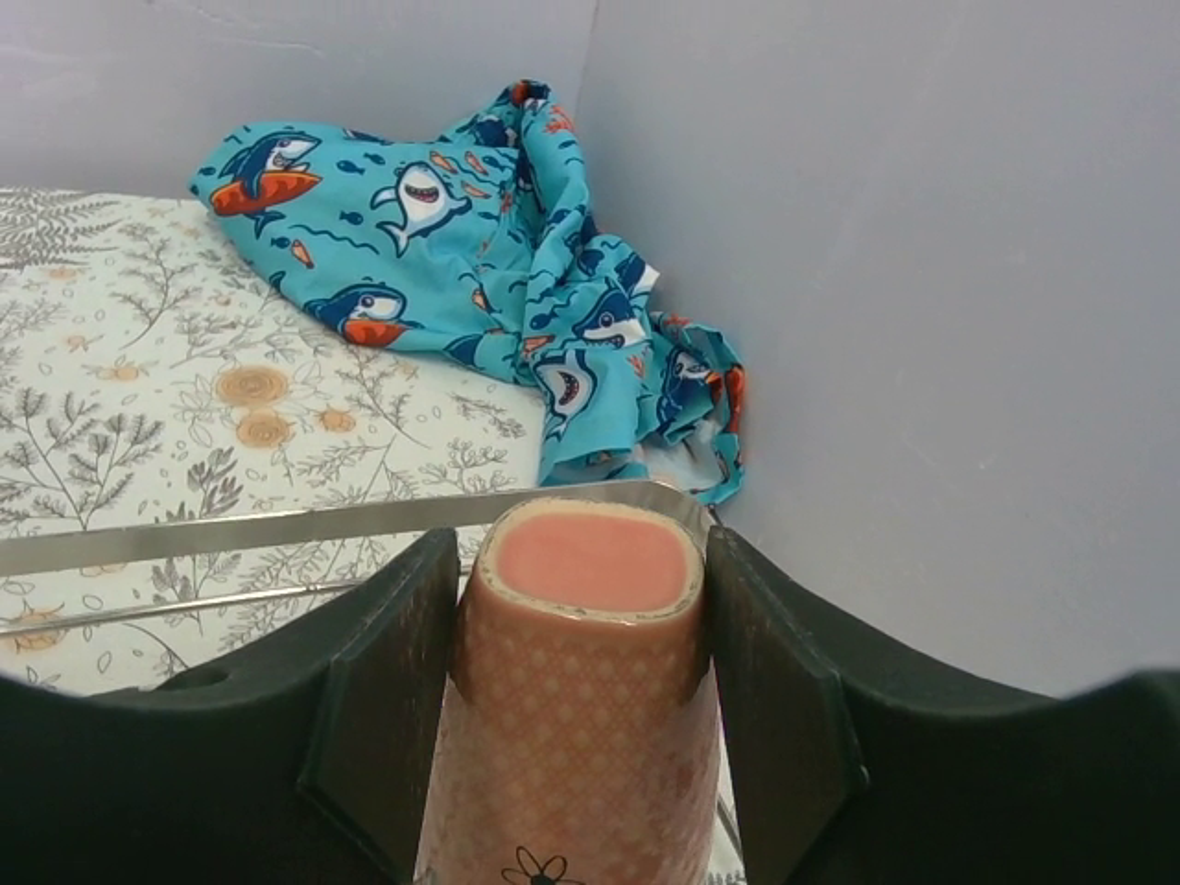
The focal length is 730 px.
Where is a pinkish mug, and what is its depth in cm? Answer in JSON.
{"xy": [576, 773], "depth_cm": 11.9}
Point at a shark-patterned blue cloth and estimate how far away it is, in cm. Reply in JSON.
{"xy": [456, 247], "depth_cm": 50.0}
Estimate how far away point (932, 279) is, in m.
0.308
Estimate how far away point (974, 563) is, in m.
0.291
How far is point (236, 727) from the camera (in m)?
0.056
